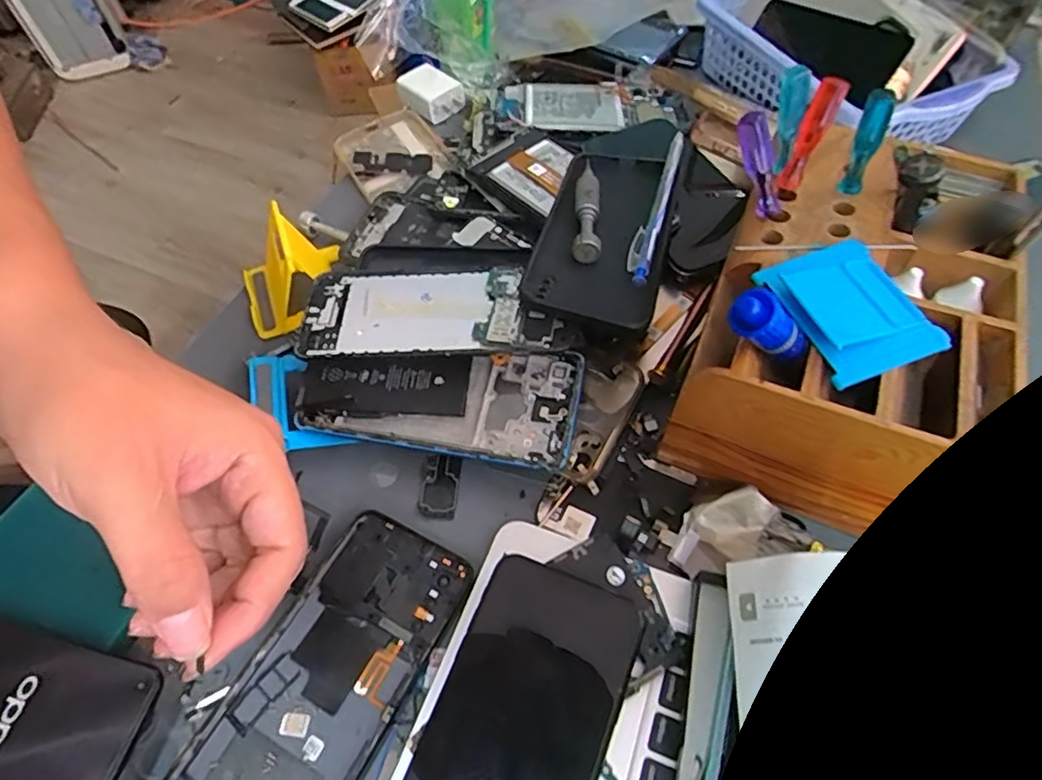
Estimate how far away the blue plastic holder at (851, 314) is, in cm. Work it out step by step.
Edges: (752, 276), (951, 345)
Real span across the view ≈ 9.8 cm
Span in pixels = √((951 - 752)² + (345 - 276)²) = 211 px
Focal length ≈ 590 px
Depth = focal length · real span / span in pixels = 590 · 9.8 / 211 = 27.4 cm
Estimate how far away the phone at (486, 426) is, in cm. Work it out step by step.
Edges: (288, 412), (577, 412)
Real span across the view ≈ 17.1 cm
Span in pixels = 577 - 288 = 289 px
Depth = focal length · real span / span in pixels = 590 · 17.1 / 289 = 34.9 cm
